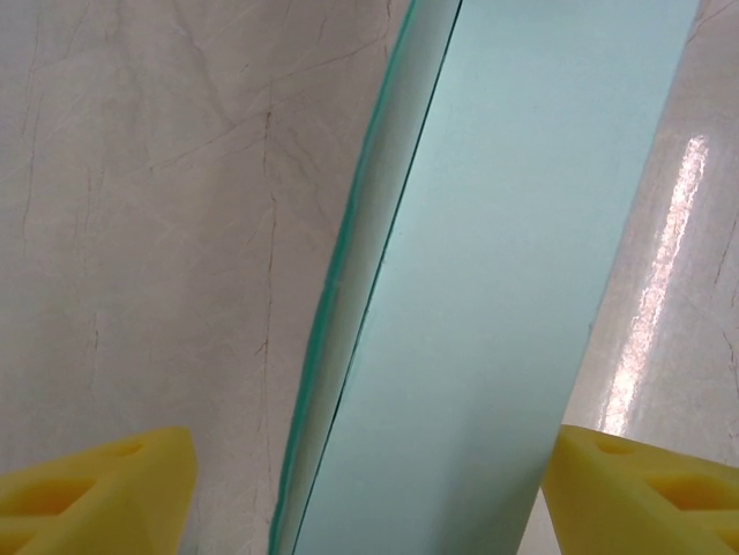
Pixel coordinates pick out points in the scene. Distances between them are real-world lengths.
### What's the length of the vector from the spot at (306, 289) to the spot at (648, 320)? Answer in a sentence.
A straight line from the spot at (306, 289) to the spot at (648, 320) would be 13.3 cm long.

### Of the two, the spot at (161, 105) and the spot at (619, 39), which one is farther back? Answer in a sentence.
Of the spot at (161, 105) and the spot at (619, 39), the one with the larger depth is the spot at (161, 105).

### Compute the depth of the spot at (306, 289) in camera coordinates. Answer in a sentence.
The photo places the spot at (306, 289) at a depth of 18.9 cm.

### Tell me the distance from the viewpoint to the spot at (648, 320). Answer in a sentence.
As far as I can tell, the spot at (648, 320) is 17.0 cm from the camera.

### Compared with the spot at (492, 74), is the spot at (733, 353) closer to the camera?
No

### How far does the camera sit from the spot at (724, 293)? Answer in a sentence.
The camera sees the spot at (724, 293) at a depth of 16.6 cm.

